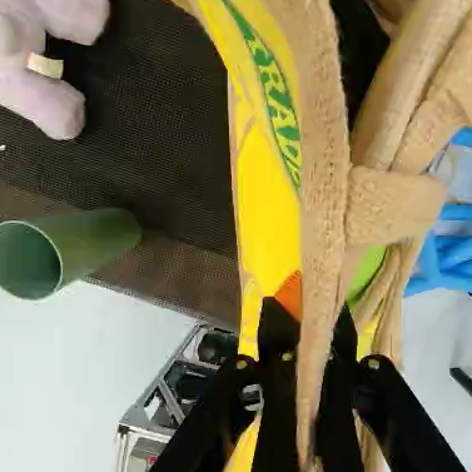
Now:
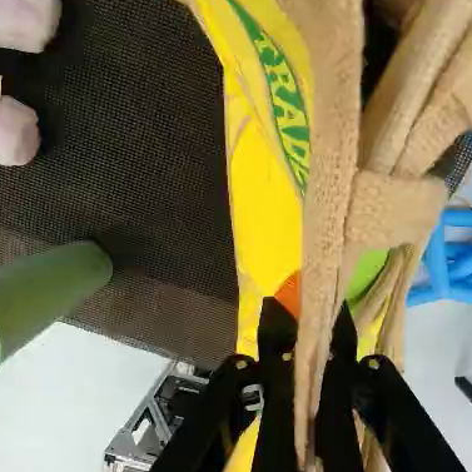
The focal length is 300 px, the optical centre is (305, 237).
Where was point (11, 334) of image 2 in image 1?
[70, 264]
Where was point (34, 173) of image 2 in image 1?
[77, 148]
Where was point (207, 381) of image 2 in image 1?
[214, 367]
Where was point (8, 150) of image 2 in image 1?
[60, 124]
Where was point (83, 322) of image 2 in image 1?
[110, 282]
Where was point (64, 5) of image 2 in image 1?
[112, 8]
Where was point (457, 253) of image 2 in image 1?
[446, 244]
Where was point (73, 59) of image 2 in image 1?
[116, 52]
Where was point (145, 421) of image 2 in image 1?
[156, 399]
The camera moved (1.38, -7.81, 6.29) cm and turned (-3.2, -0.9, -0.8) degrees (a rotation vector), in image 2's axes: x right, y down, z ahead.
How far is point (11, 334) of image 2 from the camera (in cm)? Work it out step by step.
Same point in image 1: (70, 264)
Lens distortion: too large to triangulate
Estimated depth ≈ 25.9 cm
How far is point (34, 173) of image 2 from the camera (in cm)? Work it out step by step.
Same point in image 1: (77, 148)
Lens distortion: small
With the camera's turn undone = (77, 148) rotated by (3.2, 0.9, 0.8) degrees = (82, 127)
Disparity in x = 82 - 34 = 48 px
Pixels from centre = 82 - 305 = -223 px
Depth = (focal length * move right - pixels from centre * move ahead) / disparity = (300 * 1.38 - (-223) * 6.29) / 48 = (414 - (-1402.67)) / 48 = 1816.67 / 48 = 37.8 cm
